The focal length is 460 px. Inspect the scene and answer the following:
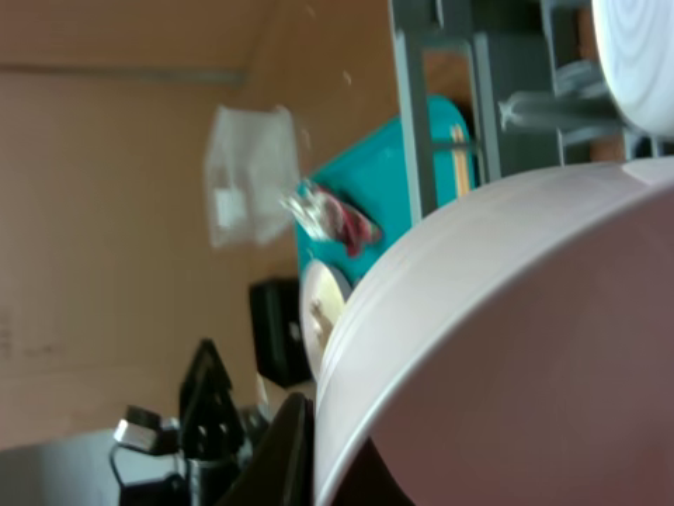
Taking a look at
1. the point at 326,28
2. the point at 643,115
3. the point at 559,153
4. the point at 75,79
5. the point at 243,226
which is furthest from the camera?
the point at 75,79

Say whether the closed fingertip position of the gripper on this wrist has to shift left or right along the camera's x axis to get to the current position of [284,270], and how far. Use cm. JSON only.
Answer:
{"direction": "left", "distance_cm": 9.4}

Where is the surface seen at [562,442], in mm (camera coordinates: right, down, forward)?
(68, 57, 139)

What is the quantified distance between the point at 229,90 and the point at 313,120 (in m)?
0.55

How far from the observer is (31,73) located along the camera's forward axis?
0.92m

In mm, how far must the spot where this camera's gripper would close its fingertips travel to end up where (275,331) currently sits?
685

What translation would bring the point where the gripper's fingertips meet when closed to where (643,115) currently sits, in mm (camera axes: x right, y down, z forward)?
(88, -72, 32)

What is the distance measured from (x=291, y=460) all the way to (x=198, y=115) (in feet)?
3.66

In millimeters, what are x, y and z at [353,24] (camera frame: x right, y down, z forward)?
(17, -251, 500)

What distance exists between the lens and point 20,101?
0.91m

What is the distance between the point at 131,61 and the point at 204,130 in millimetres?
211

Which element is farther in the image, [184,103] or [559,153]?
[184,103]

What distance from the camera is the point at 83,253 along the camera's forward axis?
96.1 cm

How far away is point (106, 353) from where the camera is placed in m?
0.98

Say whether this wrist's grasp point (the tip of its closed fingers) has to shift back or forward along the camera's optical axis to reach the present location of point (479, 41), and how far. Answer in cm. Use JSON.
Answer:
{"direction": "forward", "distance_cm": 12.2}

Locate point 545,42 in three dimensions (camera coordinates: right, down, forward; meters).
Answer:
(0.103, -0.104, 0.227)

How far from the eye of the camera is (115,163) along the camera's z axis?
993mm

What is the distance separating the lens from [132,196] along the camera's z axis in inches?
39.68

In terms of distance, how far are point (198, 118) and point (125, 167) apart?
207 millimetres

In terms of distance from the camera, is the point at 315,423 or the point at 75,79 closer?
the point at 315,423

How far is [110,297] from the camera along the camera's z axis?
984 mm

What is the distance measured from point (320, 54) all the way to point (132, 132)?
601 millimetres

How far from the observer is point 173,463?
1.645 ft

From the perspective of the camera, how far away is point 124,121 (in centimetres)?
100.1

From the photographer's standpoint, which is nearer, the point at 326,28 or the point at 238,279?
the point at 326,28

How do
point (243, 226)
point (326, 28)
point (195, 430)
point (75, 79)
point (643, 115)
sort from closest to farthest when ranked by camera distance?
point (643, 115), point (195, 430), point (326, 28), point (243, 226), point (75, 79)

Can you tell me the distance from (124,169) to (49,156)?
149mm
